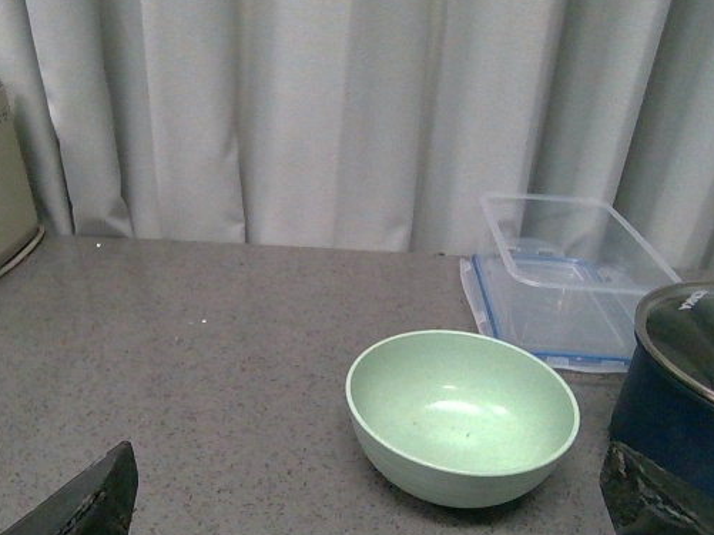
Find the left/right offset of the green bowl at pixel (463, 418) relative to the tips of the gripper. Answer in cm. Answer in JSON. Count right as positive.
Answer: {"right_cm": 9.6}
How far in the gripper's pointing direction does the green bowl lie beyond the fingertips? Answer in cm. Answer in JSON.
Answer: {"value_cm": 23.2}
